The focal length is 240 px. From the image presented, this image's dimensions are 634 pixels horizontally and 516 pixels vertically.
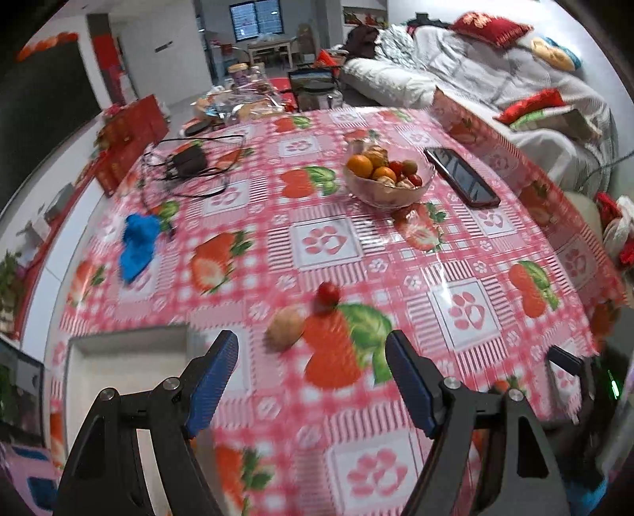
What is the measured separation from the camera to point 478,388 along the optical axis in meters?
0.164

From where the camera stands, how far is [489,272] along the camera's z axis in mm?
230

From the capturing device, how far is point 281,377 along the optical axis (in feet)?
0.635

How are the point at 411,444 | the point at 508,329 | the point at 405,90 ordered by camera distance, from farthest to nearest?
1. the point at 405,90
2. the point at 508,329
3. the point at 411,444

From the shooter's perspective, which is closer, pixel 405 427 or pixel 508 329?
pixel 405 427

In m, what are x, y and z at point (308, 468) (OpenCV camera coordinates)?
(-0.002, 0.157, 0.147)

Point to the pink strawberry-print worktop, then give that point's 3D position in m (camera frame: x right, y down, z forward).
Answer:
(329, 242), at (0.021, -0.032, 0.272)

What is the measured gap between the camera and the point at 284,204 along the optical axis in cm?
31.6

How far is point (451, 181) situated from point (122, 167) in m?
2.215

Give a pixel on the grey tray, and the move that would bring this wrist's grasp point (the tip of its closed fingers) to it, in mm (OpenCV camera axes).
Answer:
(127, 337), offset (-193, 36, 65)

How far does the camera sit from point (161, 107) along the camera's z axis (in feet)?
6.859

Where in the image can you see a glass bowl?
[390, 194]

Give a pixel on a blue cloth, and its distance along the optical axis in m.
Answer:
[139,244], 0.291 m

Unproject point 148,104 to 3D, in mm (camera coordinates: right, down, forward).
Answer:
(-1728, -1763, 1693)

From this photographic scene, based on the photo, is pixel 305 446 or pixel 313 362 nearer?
pixel 305 446

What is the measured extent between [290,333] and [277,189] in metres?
0.218

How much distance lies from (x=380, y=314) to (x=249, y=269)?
145 mm

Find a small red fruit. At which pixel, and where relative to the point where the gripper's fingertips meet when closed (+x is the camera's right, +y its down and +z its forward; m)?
(328,293), offset (0.016, -0.015, 0.089)

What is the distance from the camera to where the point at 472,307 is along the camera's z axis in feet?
0.687

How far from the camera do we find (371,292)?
23.3 centimetres

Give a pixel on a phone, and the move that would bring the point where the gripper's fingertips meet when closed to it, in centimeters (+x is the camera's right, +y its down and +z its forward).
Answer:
(462,176), offset (24.7, -18.8, 18.9)

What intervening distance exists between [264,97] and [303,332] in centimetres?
87.2

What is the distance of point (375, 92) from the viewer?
1467 mm
